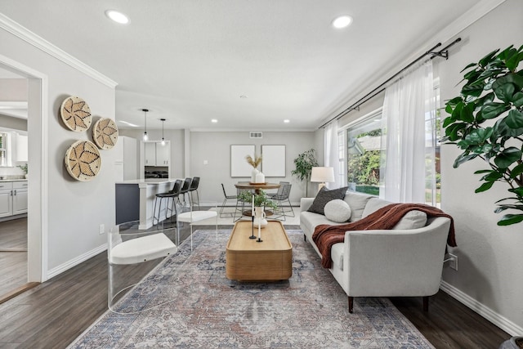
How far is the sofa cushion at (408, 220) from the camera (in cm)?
184.3
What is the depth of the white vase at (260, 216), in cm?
277.5
